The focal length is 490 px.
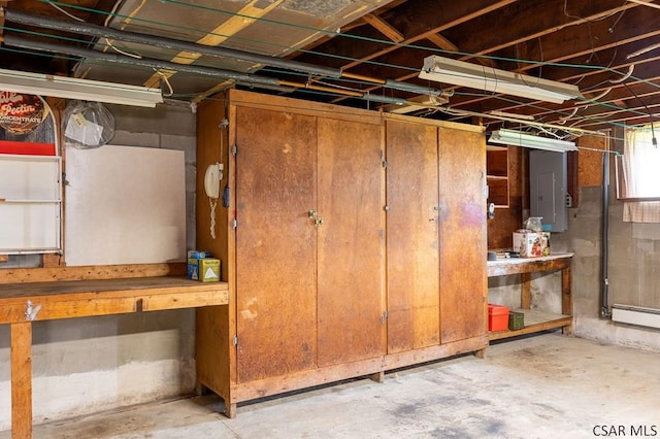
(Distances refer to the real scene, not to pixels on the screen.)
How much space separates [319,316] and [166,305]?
1146 mm

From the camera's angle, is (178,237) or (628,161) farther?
(628,161)

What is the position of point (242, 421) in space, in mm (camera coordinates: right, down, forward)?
(-575, 1336, 3264)

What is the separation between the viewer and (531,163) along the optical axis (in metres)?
6.03

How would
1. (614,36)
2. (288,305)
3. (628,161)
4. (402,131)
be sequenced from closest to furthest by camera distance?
(614,36) → (288,305) → (402,131) → (628,161)

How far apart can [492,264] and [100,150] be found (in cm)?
368

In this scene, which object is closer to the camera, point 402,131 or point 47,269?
point 47,269

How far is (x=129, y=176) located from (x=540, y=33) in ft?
9.26

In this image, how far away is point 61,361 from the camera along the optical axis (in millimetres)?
3299

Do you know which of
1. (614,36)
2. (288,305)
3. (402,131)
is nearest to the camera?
(614,36)

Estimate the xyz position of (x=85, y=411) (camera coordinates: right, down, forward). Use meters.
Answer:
(-1.66, 1.30, 3.35)

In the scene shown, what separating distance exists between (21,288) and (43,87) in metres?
1.19

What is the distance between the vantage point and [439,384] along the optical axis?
400 centimetres

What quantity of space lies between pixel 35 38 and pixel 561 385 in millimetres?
4469

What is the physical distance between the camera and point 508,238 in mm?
6121

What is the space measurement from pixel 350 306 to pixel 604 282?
321 cm

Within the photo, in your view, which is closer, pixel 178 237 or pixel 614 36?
pixel 614 36

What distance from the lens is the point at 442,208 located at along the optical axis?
4457mm

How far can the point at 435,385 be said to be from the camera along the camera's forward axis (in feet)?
13.0

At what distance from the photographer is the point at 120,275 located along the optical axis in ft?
11.4

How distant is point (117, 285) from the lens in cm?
306

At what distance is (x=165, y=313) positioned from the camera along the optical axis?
367 centimetres

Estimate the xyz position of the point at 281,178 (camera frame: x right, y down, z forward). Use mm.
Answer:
(-349, -290, 3525)
